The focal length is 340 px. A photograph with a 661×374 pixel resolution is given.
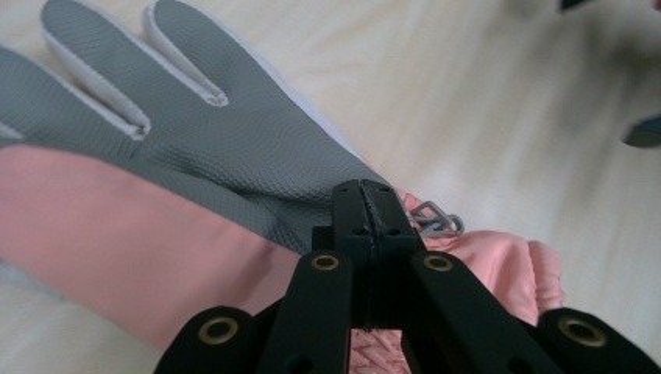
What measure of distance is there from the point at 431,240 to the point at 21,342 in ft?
0.488

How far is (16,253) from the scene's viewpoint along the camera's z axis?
0.309 ft

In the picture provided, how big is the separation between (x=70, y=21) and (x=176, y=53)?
1.42 inches

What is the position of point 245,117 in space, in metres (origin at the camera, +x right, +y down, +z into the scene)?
(-0.034, -0.028, 0.135)

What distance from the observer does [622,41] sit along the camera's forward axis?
228mm

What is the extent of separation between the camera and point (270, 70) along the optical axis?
15.4 cm

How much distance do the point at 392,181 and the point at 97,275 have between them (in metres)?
0.118

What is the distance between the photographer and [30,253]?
0.311ft

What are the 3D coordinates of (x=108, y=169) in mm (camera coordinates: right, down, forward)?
(-71, -6, 108)

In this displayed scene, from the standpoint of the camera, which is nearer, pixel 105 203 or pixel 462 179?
pixel 105 203

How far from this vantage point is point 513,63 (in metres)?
0.199

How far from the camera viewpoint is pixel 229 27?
16.2 centimetres

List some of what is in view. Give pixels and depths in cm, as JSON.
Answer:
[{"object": "grey textured palm", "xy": [195, 179], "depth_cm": 11.6}]

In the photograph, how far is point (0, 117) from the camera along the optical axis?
0.347ft

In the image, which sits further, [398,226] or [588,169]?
[588,169]

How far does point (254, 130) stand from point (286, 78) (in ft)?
0.140

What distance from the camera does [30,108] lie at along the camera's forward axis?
0.110m

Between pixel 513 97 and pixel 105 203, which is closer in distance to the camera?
pixel 105 203
